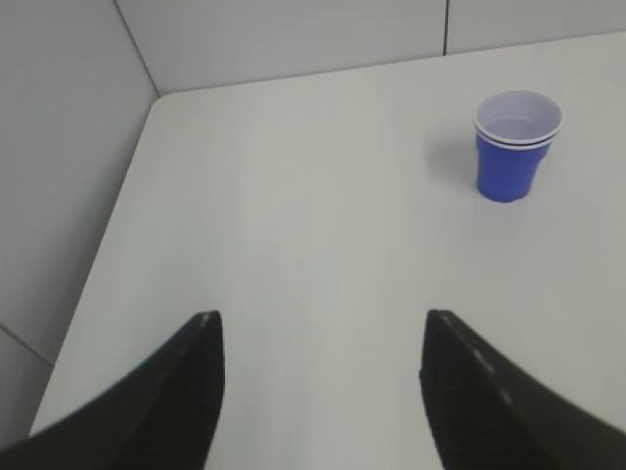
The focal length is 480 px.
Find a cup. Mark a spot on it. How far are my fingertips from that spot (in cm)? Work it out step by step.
Where the fingertips would meet: at (322, 345), depth: about 12.0 cm
Cup: at (511, 166), depth: about 43.1 cm
Ahead = object depth - fingertip depth = 43.1 - 12.0 = 31.1 cm
Right of the fingertips: about 17.4 cm
Down from the fingertips: about -7.8 cm
Distance = sqrt(ahead^2 + right^2 + down^2) = sqrt(31.1^2 + 17.4^2 + (-7.8)^2) = 36.5 cm
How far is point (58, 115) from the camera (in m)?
0.50
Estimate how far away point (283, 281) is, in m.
0.46
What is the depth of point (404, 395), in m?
0.37
